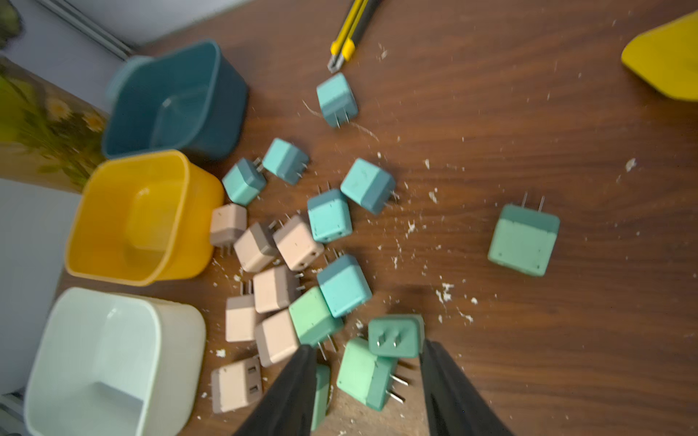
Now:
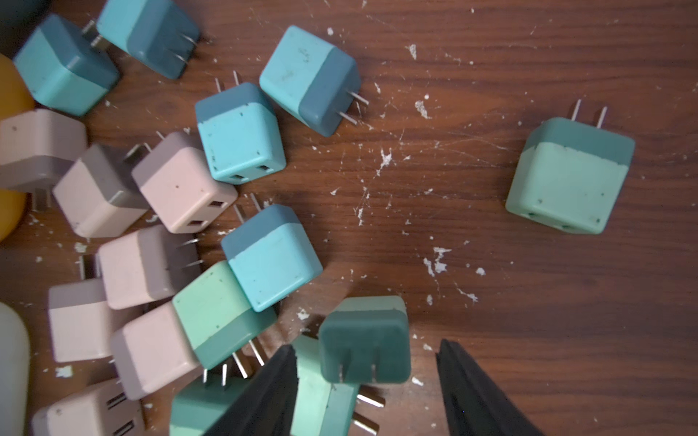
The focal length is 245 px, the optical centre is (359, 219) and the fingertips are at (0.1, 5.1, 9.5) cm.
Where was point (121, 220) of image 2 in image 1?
[263, 262]
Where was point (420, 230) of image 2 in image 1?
[433, 272]
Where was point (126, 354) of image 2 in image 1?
[263, 338]
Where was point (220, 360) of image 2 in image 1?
[313, 345]
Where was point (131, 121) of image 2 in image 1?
[269, 207]
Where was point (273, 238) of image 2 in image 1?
[344, 274]
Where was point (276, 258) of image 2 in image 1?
[345, 286]
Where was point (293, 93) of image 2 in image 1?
[358, 194]
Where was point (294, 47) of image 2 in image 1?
[359, 170]
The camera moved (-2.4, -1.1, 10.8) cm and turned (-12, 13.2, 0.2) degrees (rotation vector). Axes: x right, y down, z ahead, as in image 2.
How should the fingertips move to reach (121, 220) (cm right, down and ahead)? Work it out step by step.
Match in image 1: (263, 262)
Lens distortion: small
Corrected for the turn = (263, 262) rotated by (12, -13.2, -0.2) degrees = (192, 213)
Parallax in x = 192 − 121 = 71 px
Pixels from centre = 192 − 359 = -167 px
Depth = (focal length × move right − pixels from centre × move ahead) / parallax = (245 × (-2.4) − (-167) × 10.8) / 71 = (-588 − (-1803.6)) / 71 = 1215.6 / 71 = 17.1 cm
Right of the camera ≈ -16.8 cm
Down from the camera ≈ 0.1 cm
Offset = (right, down, depth) − fingertips = (-16.8, 0.1, 17.1) − (0.1, 5.1, 9.5) = (-16.9, -5.0, 7.6) cm
Between the fingers? no
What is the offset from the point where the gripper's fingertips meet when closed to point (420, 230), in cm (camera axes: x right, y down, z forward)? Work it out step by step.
Match in image 1: (433, 272)
Lens distortion: small
Corrected for the turn = (433, 272) rotated by (12, -13.2, -0.2) degrees = (373, 218)
Parallax in x = 373 − 420 = -47 px
Pixels from centre = 373 − 359 = 14 px
Depth = (focal length × move right − pixels from centre × move ahead) / parallax = (245 × (-2.4) − 14 × 10.8) / (-47) = (-588 − 151.2) / (-47) = -739.2 / (-47) = 15.7 cm
Right of the camera = (x − centre x) × depth / focal length = (420 − 359) × 15.7 / 245 = 3.9 cm
Down from the camera = (y − centre y) × depth / focal length = (230 − 219) × 15.7 / 245 = 0.7 cm
Offset = (right, down, depth) − fingertips = (3.9, 0.7, 15.7) − (0.1, 5.1, 9.5) = (3.8, -4.4, 6.2) cm
Between the fingers? no
